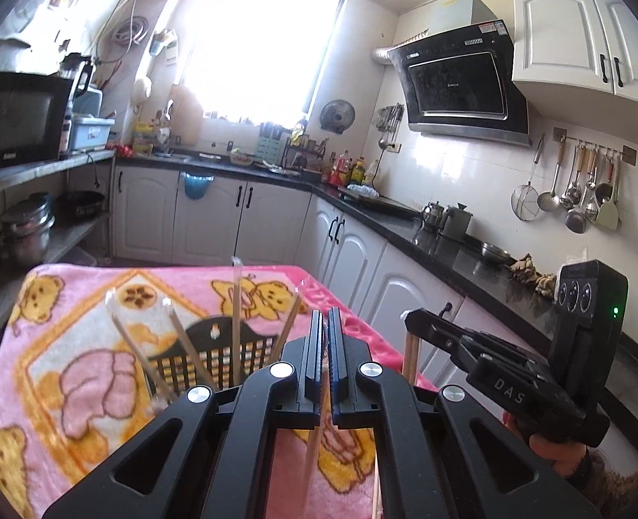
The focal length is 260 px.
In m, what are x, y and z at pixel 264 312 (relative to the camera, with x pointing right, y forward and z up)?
(-0.120, 0.562, -0.115)

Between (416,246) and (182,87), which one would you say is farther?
(182,87)

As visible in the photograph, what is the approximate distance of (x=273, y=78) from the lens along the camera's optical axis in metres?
1.781

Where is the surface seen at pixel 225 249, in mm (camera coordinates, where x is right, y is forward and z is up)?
(-592, 1594, 66)

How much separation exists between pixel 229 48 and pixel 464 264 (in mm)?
2251

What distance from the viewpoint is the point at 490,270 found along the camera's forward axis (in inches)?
30.36

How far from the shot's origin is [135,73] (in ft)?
3.541

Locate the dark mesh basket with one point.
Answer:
(219, 348)

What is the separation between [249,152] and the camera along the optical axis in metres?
1.883

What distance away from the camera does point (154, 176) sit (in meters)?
1.245

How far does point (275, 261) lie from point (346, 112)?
1365 millimetres

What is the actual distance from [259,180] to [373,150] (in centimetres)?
104.2

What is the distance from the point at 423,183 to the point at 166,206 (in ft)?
5.162

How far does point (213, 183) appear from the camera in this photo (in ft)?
4.567

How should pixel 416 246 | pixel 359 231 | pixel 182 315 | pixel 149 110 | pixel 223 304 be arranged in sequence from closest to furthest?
1. pixel 182 315
2. pixel 223 304
3. pixel 416 246
4. pixel 359 231
5. pixel 149 110

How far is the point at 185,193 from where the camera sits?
1.351m

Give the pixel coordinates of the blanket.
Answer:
[65,327]

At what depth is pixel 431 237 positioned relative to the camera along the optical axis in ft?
3.380

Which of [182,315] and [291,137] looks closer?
[182,315]
